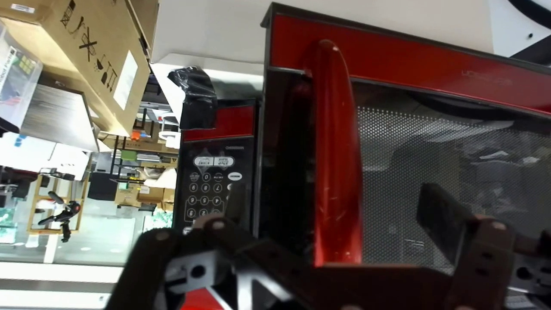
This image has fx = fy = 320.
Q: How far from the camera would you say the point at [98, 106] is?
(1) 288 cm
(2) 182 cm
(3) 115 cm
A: 3
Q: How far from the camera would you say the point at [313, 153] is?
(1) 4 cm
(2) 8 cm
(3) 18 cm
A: 3
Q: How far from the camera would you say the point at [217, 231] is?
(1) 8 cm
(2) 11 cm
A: 2
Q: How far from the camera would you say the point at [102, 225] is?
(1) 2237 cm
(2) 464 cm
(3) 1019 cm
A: 2
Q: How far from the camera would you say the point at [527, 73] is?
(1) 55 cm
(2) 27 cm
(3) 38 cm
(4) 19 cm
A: 2
